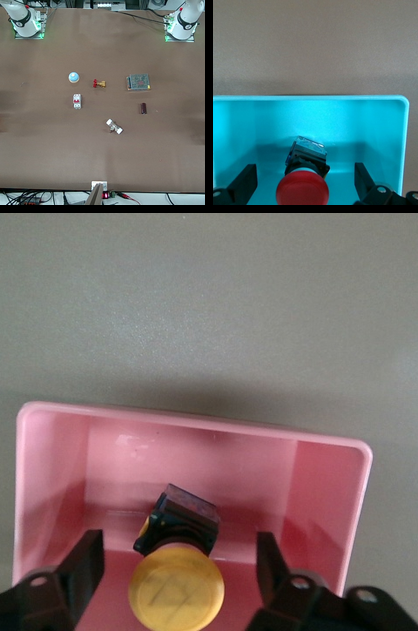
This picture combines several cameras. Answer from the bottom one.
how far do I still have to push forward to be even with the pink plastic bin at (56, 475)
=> 0.006 metres
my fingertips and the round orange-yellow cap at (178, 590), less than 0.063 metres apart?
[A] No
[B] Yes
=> [B]
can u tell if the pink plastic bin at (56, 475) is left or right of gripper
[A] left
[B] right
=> [A]
